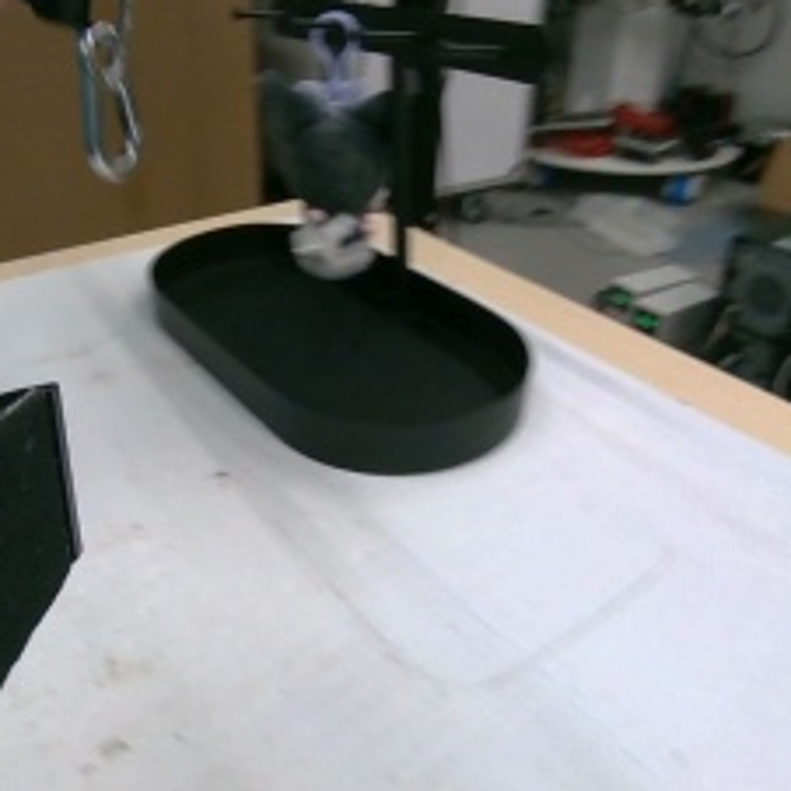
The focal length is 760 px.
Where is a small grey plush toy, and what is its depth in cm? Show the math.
Pixel: (323, 131)
Endpoints: (323, 85), (323, 274)
Size in pixels = 274 − 85 = 189 px
Real size ≈ 11.4 cm
Distance from the camera = focal length × real size / size in pixels = 760 × 11.4 / 189 = 45.8 cm
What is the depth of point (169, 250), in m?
0.547
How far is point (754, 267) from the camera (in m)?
1.453
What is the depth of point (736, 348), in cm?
152.0
